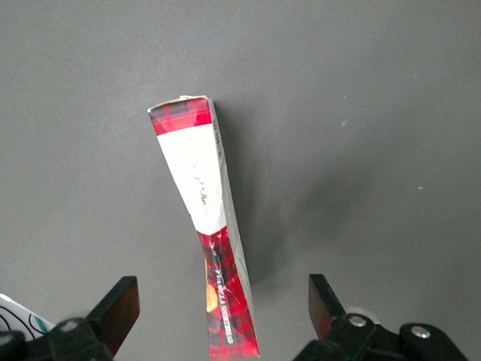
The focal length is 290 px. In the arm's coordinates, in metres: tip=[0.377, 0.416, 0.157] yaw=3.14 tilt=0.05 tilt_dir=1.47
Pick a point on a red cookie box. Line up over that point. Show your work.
Red cookie box: pixel (207, 225)
Going straight down, the gripper lands at: (225, 245)
Error right in the picture ≈ -0.012 m
Error up in the picture ≈ 0.016 m
Picture right, in the arm's axes = (cos(yaw), sin(yaw)) = (cos(3.14), sin(3.14)) = (-1.000, 0.002)
Picture up, in the arm's axes = (-sin(yaw), cos(yaw)) = (-0.002, -1.000)
Move = error right × picture right + error up × picture up = -0.012 × (-1.000, 0.002) + 0.016 × (-0.002, -1.000) = (0.012, -0.016) m
Target = tip + move = (0.377, 0.416) + (0.012, -0.016) = (0.389, 0.400) m
Distance to move = √(0.012² + (-0.016)²) = 0.02000 m
Lined up before the move (within 0.02 m)? 0.02000 ≥ 0.02, so no
